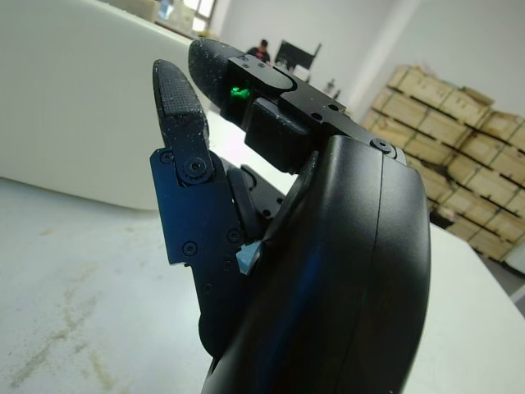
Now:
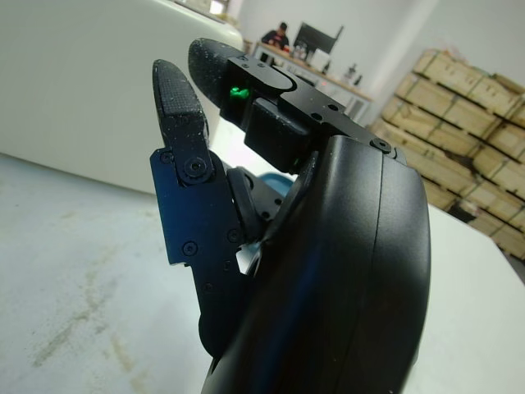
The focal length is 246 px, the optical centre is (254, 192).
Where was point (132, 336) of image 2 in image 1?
[112, 354]
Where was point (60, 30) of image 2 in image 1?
[39, 49]
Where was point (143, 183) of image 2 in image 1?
[125, 197]
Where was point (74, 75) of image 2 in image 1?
[53, 93]
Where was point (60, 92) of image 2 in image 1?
[38, 109]
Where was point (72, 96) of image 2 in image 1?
[51, 113]
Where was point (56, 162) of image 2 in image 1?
[33, 178]
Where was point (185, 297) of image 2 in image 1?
[168, 312]
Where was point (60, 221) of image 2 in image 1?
[37, 238]
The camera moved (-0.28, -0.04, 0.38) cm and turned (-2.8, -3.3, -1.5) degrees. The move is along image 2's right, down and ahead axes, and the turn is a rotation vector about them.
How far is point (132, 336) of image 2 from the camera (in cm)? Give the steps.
In image 1: (112, 354)
Lens distortion: small
Without the rotation = (112, 354) rotated by (2.8, 3.3, 1.5) degrees = (130, 329)
Parallax in y = 329 - 336 = -7 px, too small to triangulate
Depth ≈ 10.5 cm
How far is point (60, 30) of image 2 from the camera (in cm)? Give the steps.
In image 1: (39, 49)
Lens distortion: too large to triangulate
Depth ≈ 11.5 cm
